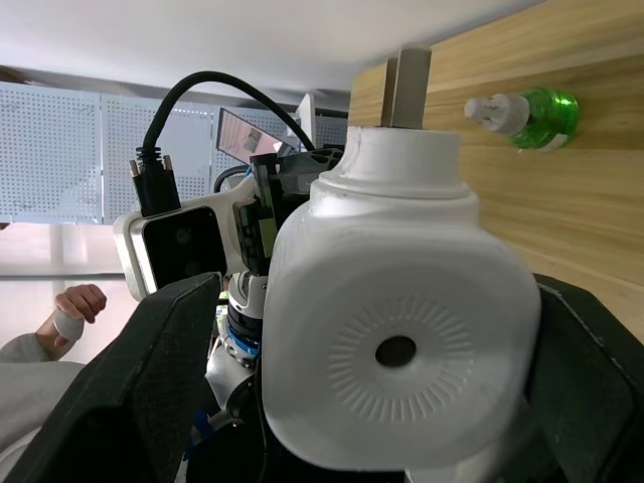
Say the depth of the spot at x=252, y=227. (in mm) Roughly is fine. It's 208 millimeters away.
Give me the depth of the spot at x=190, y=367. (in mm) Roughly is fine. Roughly 79 millimeters from the viewpoint.
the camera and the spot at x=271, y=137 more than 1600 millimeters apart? no
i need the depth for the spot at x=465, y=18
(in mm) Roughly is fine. It's about 438 millimeters away.
